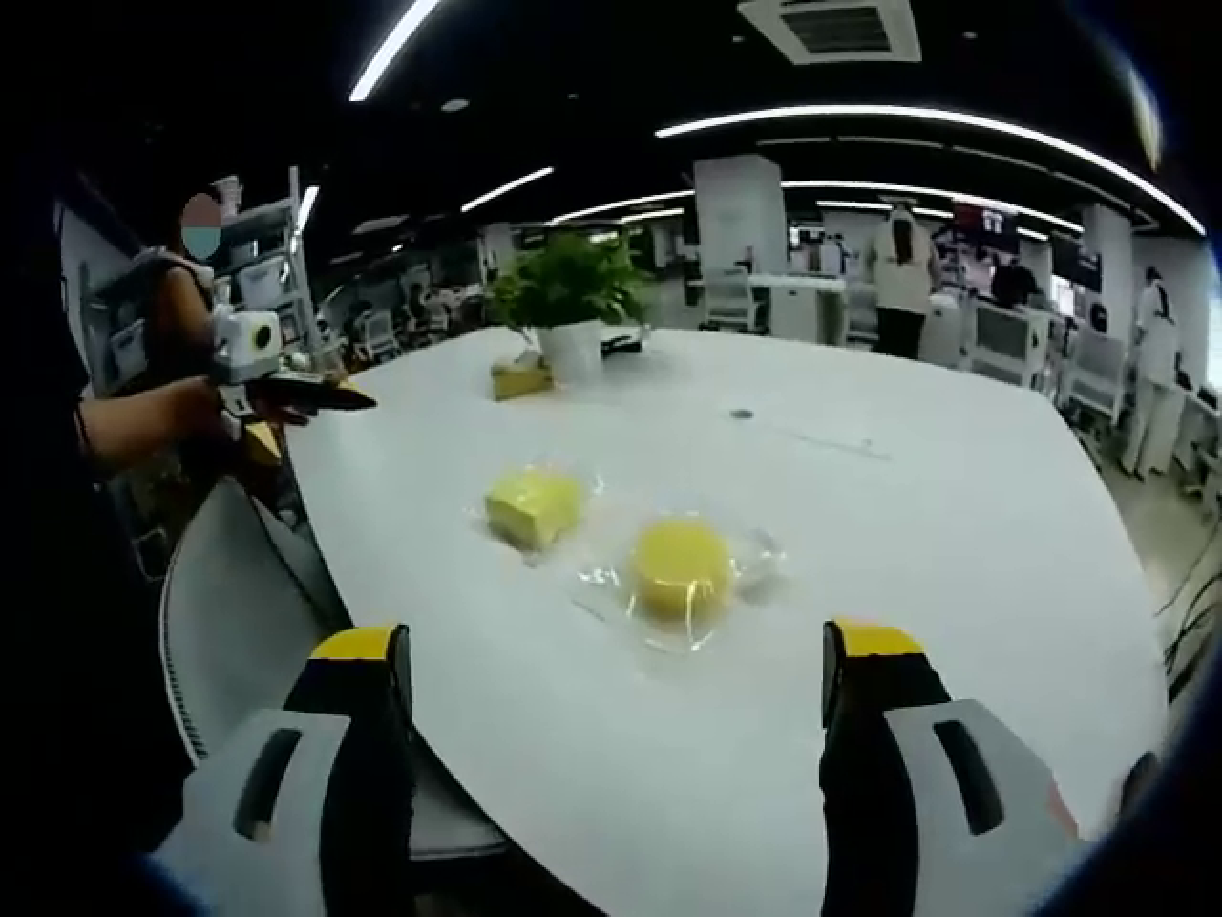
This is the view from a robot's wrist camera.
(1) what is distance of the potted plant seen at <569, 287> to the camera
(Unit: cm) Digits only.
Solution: 79.4
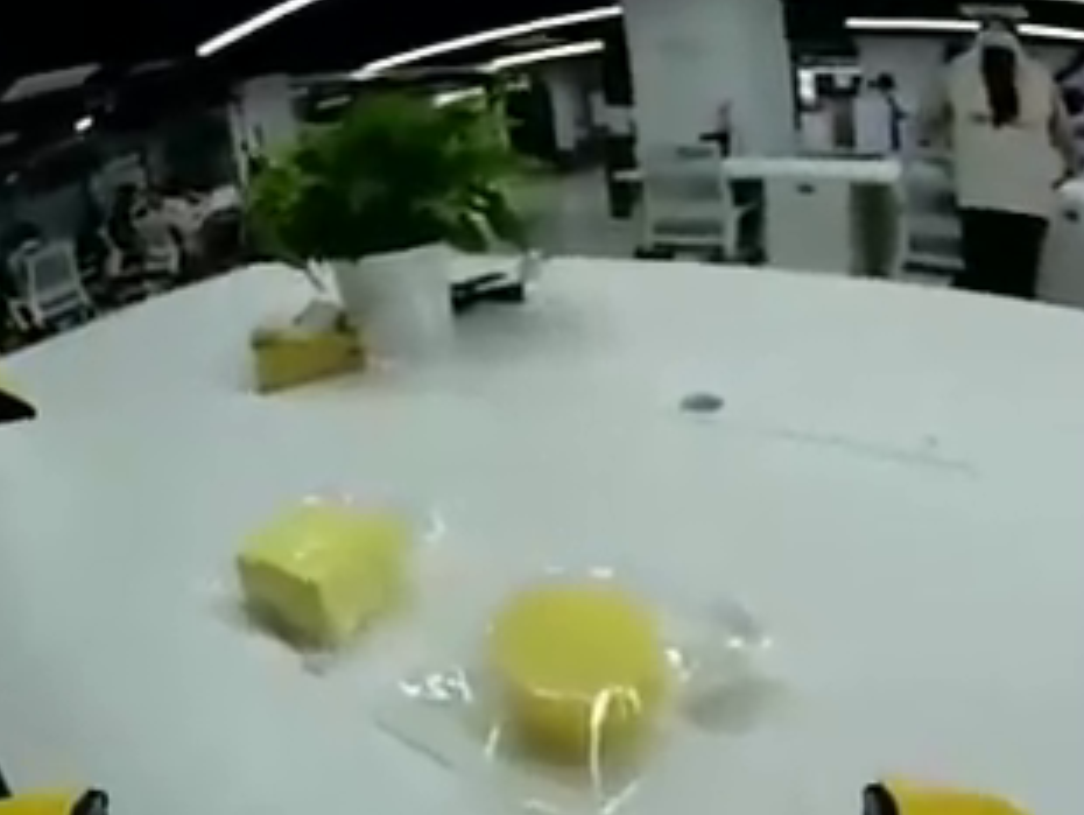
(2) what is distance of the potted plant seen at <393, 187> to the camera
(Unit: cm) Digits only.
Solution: 81.5
